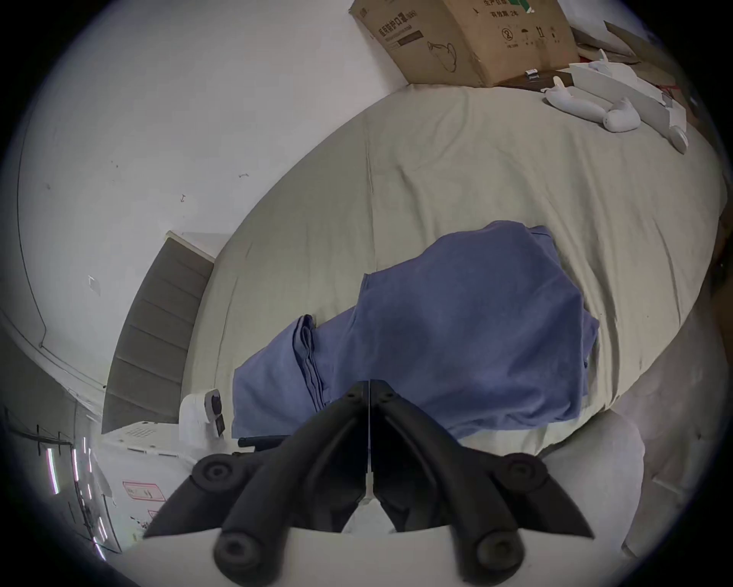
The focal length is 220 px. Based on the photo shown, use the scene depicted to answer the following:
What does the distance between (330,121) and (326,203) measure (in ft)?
2.359

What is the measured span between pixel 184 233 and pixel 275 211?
0.871 m

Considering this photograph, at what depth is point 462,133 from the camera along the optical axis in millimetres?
286

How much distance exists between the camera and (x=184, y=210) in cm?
89.9

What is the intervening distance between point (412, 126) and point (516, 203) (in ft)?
1.190

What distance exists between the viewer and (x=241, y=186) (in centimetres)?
92.8

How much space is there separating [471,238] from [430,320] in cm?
8.4

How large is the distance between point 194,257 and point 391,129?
50.02 inches

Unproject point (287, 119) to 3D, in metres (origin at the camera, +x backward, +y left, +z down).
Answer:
(-0.746, 0.362, -0.800)

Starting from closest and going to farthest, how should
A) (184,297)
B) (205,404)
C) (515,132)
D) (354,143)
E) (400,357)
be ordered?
(205,404) < (400,357) < (515,132) < (354,143) < (184,297)

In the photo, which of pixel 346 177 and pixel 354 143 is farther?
pixel 354 143

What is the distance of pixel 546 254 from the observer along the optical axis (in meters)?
0.131

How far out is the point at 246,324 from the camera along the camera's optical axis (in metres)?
0.417

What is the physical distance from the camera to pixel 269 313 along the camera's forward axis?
1.220 ft

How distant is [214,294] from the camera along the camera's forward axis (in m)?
0.740

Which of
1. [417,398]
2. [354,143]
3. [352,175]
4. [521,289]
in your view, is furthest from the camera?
[354,143]

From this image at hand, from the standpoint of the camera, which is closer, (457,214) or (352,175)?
(457,214)

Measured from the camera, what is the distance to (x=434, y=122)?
14.02 inches

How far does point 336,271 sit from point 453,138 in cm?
30.4

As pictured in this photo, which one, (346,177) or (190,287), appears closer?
(346,177)

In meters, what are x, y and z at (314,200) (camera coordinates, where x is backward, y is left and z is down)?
(-0.486, 0.125, -0.226)

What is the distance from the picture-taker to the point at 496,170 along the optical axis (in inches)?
8.51

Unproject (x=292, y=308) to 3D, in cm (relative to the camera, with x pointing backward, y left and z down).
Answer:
(-33.1, 11.8, 2.4)
